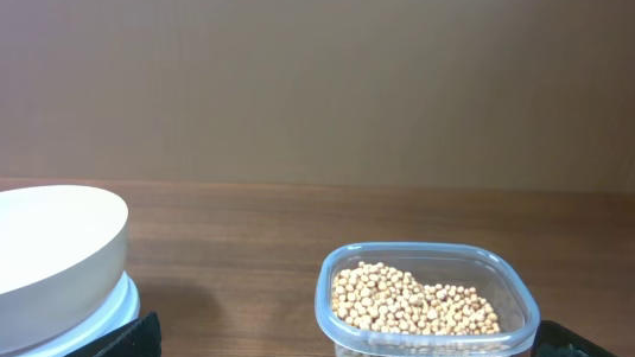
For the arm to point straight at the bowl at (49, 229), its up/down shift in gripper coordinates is 103 millimetres down.
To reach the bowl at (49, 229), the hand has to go left.
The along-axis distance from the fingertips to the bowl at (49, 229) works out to 237 millimetres.
